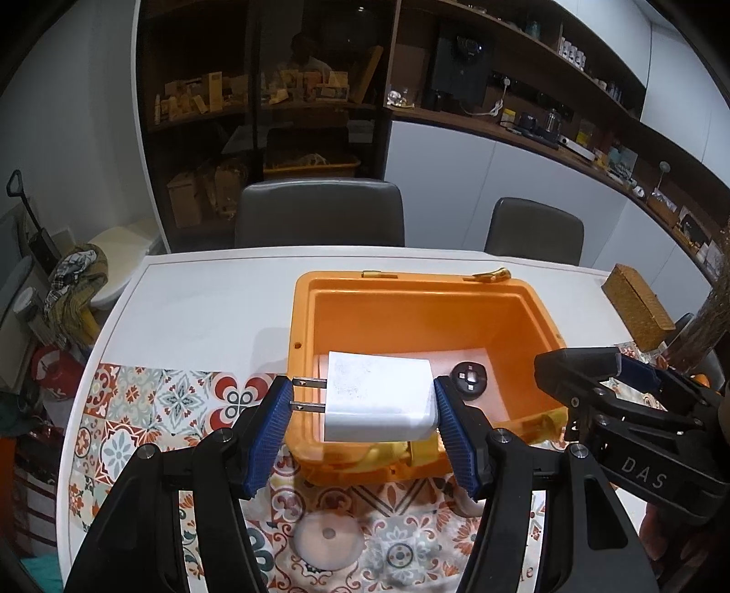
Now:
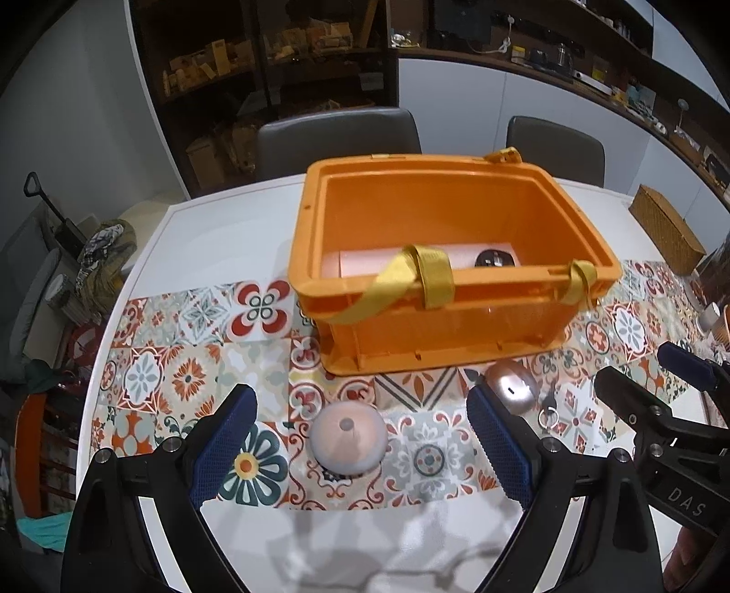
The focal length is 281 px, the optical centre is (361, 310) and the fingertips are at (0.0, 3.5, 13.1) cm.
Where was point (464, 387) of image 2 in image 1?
[432, 494]
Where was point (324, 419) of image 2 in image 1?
[306, 524]
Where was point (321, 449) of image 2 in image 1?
[306, 551]
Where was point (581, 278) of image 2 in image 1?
[550, 425]
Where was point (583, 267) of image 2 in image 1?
[554, 416]
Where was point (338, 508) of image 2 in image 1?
[321, 591]
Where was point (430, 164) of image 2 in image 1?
[421, 285]
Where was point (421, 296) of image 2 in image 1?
[409, 460]
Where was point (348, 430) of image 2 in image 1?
[330, 539]
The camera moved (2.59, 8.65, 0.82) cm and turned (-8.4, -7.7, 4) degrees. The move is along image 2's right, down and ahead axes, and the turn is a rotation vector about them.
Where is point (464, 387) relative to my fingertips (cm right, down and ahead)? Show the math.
Same point in image 1: (432, 494)
Lens distortion: too large to triangulate
Depth ≈ 27.8 cm
Right of the camera ≈ 11.0 cm
Down from the camera ≈ 8.2 cm
Offset = (right, down, depth) - fingertips = (11.0, 8.2, 27.8) - (0.0, 3.5, 13.1) = (11.0, 4.7, 14.7) cm
Between the fingers? no
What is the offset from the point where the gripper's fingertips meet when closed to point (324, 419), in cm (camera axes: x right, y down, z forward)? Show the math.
Same point in image 1: (306, 524)
Lens distortion: too large to triangulate
Depth ≈ 24.1 cm
Right of the camera ≈ -3.4 cm
Down from the camera ≈ 9.9 cm
Offset = (right, down, depth) - fingertips = (-3.4, 9.9, 24.1) - (0.0, 3.5, 13.1) = (-3.4, 6.4, 11.0) cm
Between the fingers? no
